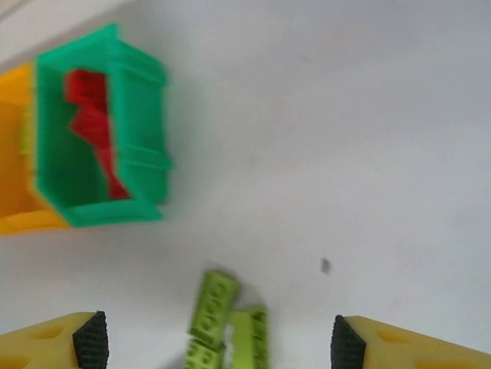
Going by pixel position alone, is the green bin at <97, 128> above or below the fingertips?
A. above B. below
A. above

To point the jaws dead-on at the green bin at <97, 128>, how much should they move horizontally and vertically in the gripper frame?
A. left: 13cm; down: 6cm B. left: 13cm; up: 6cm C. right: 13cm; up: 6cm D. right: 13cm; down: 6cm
A. left: 13cm; down: 6cm

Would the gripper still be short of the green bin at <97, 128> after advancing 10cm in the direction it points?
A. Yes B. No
A. Yes

